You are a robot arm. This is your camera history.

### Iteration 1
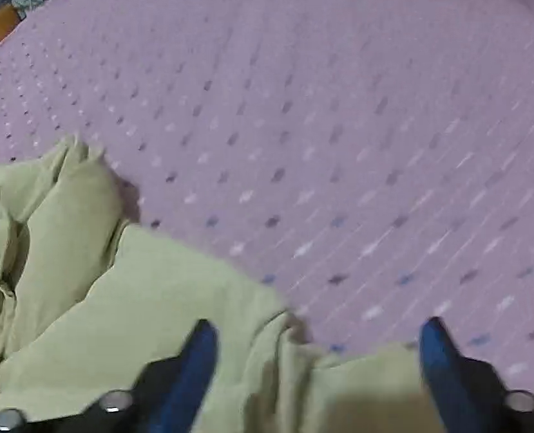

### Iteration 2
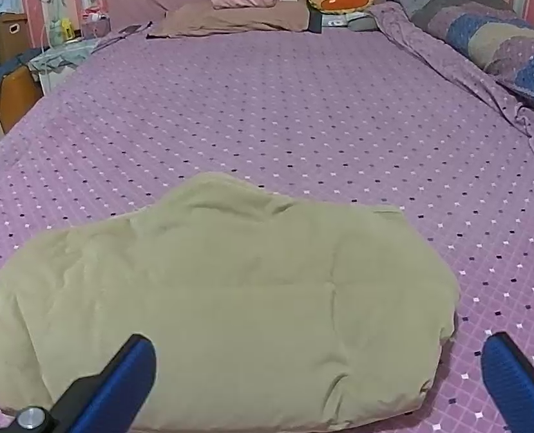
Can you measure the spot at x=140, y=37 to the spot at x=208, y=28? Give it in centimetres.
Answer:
31.6
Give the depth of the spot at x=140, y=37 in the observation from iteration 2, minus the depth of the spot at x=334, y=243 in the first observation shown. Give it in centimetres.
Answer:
129.5
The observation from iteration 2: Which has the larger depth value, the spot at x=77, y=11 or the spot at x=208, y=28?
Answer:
spot at x=77, y=11
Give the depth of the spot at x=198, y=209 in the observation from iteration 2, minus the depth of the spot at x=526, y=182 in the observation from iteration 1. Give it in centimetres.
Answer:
15.7
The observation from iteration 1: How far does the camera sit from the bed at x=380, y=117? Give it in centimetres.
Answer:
40.0
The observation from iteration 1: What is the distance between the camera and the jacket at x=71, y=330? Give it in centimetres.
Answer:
21.5
